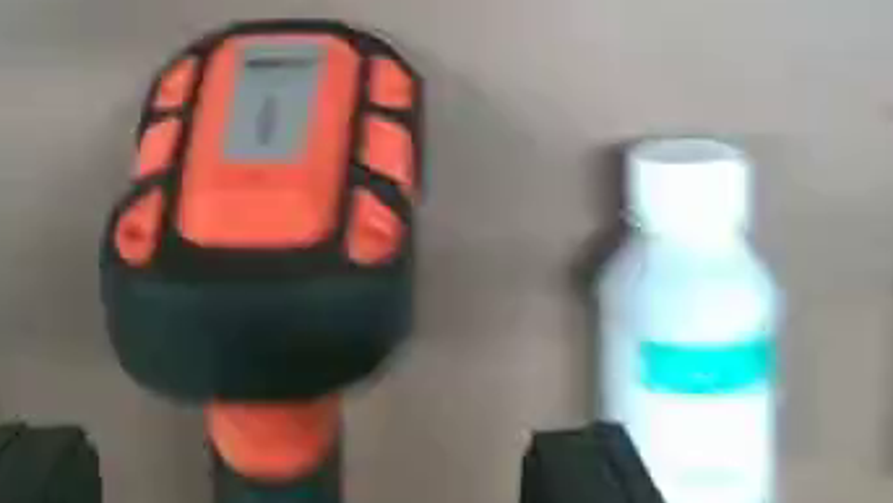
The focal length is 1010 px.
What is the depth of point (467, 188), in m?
0.290
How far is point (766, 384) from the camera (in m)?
0.262
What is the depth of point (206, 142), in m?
0.219
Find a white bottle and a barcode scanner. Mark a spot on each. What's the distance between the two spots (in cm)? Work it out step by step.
White bottle: pixel (691, 303), depth ~ 25.6 cm
Barcode scanner: pixel (261, 228), depth ~ 19.9 cm
Difference in the image plane ~ 10.5 cm
Depth difference = 25.6 - 19.9 = 5.7 cm
Total distance = sqrt(difference in the image plane**2 + depth difference**2) = sqrt(10.5**2 + 5.7**2) = 11.9 cm
